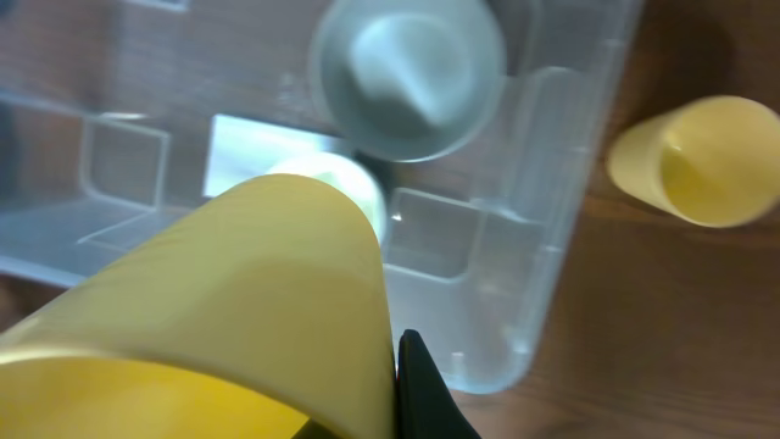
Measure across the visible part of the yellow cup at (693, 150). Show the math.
True size ~ 7.3 cm
Opposite edges: (693, 103), (693, 222)
Size in the image = 222 - 103 = 119 px
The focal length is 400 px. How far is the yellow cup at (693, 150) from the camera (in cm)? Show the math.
Distance = focal length * true size / size in the image = 400 * 7.3 / 119 = 24.5 cm
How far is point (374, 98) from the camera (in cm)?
31.8
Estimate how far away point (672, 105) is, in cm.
30.6
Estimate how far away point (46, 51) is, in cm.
33.8
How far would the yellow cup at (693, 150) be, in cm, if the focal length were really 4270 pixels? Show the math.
Distance = focal length * true size / size in the image = 4270 * 7.3 / 119 = 261.9 cm
